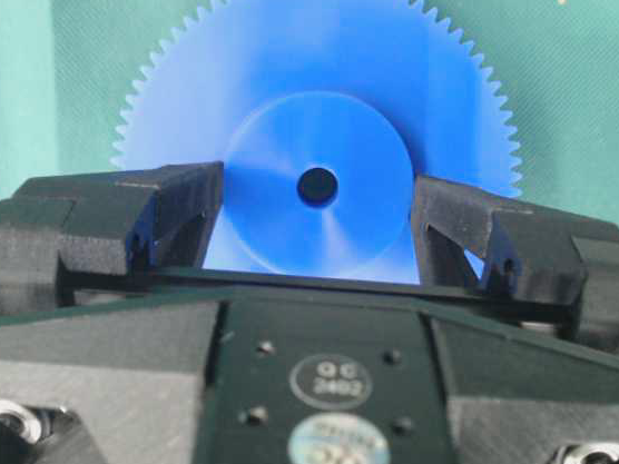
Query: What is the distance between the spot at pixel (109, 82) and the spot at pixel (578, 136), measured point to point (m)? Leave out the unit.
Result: 0.138
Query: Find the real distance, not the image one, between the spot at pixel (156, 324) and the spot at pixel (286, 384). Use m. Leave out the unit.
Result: 0.022
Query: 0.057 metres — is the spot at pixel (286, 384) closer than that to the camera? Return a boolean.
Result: false
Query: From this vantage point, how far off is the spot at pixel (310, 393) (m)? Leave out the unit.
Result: 0.083
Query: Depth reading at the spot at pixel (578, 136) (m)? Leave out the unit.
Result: 0.208
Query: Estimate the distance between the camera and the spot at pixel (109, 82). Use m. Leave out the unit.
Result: 0.214
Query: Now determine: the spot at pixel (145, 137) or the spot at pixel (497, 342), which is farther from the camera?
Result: spot at pixel (145, 137)
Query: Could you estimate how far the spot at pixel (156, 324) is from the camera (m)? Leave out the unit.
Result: 0.096
